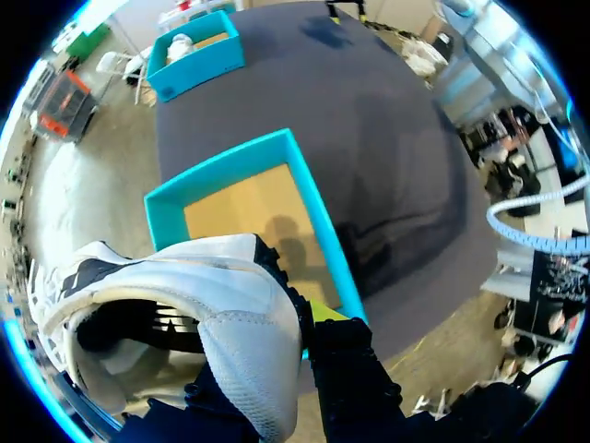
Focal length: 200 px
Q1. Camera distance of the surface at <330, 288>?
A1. About 41.6cm.

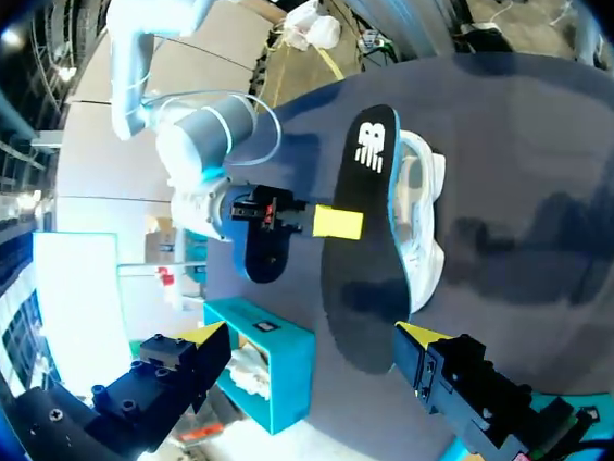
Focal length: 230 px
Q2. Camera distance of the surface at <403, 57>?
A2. About 77.0cm.

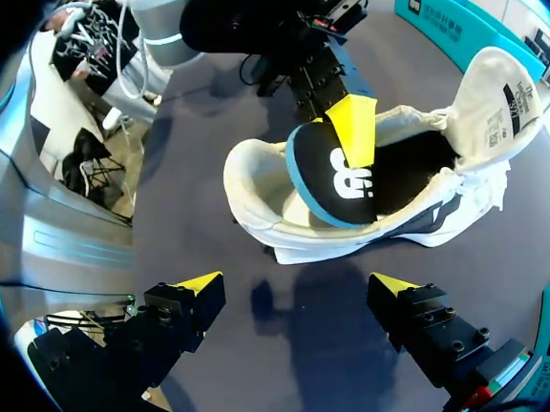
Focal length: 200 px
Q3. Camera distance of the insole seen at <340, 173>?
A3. About 9.9cm.

